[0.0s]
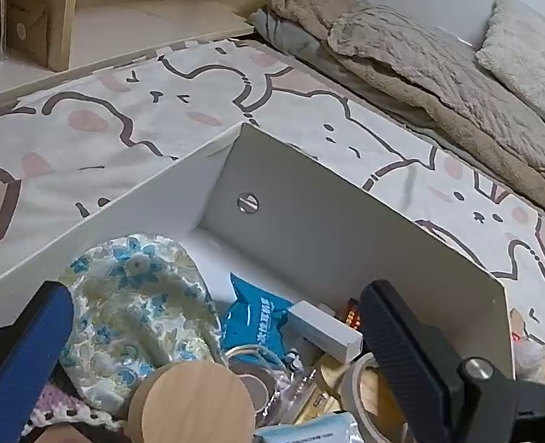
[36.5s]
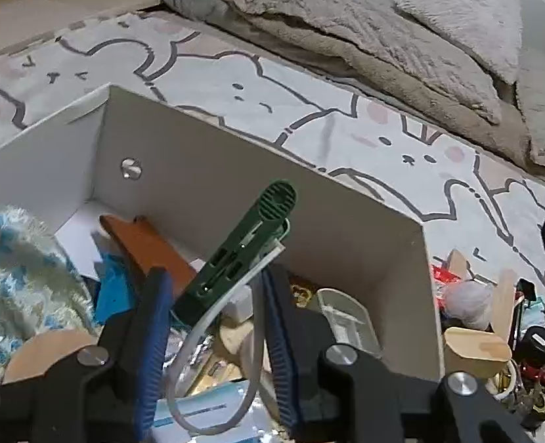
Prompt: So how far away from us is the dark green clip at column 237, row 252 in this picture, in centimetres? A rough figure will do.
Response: 12 cm

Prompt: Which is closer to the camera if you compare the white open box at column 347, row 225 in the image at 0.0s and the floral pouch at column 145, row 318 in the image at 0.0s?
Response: The floral pouch

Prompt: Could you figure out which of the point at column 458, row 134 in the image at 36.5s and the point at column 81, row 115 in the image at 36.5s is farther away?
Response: The point at column 458, row 134 in the image at 36.5s

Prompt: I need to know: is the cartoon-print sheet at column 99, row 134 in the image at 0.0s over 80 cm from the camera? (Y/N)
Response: N

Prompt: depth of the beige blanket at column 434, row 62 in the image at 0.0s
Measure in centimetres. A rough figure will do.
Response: 81 cm

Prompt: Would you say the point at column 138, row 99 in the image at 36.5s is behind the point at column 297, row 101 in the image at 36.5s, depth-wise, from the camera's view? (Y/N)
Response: N

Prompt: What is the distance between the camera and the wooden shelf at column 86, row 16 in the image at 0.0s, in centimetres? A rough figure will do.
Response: 62 cm

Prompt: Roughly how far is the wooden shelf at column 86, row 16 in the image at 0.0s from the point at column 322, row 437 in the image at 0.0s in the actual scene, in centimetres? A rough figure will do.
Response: 75 cm

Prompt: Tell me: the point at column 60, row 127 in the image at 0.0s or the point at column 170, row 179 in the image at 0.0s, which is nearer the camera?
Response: The point at column 170, row 179 in the image at 0.0s

